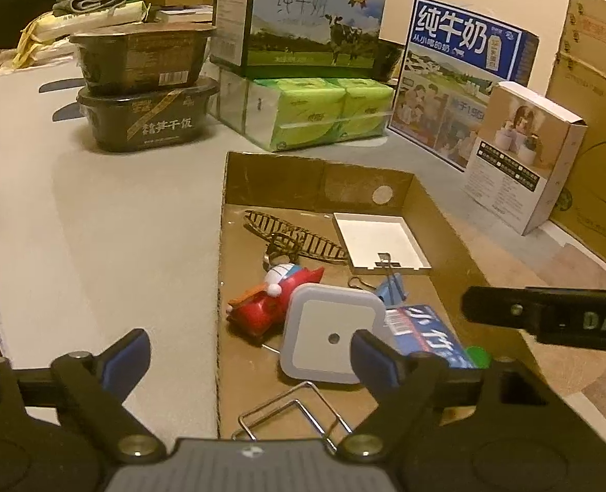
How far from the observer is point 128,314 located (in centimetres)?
27.1

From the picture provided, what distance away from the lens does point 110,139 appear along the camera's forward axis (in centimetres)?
45.3

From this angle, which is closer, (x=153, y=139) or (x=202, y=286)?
(x=202, y=286)

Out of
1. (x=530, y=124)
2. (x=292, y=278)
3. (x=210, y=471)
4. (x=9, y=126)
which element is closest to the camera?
(x=210, y=471)

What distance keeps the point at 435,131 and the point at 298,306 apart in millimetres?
536

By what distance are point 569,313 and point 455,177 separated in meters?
0.526

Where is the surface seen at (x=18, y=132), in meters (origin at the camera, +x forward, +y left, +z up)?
(0.488, 0.464, 0.191)

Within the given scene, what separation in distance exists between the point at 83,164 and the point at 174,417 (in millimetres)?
368

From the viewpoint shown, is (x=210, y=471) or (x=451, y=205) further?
(x=451, y=205)

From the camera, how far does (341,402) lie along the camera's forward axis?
0.246 metres

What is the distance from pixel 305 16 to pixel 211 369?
496mm

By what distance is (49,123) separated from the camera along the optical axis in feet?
1.690

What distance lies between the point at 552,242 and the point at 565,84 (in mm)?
254

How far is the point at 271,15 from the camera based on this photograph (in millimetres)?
464

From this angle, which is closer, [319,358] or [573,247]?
[319,358]

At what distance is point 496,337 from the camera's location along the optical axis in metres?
0.264

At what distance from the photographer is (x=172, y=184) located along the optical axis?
1.400 ft

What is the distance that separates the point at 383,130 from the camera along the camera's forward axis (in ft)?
2.216

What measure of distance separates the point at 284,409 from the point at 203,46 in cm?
46.1

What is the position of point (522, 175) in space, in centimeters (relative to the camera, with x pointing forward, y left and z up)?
(47.1, -31.2, 9.5)

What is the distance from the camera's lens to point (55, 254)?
0.301 metres

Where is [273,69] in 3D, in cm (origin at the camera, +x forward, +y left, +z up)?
(52.2, 3.8, 25.8)

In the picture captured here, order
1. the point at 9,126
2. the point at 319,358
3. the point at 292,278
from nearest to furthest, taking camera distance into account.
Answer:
the point at 319,358 < the point at 292,278 < the point at 9,126
